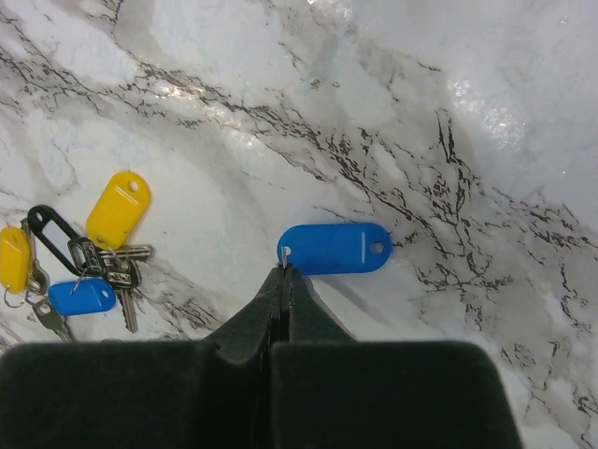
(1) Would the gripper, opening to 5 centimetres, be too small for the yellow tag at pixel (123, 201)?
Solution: no
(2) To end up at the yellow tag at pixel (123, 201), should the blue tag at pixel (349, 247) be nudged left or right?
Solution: left
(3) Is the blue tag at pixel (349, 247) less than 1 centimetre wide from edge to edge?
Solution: no
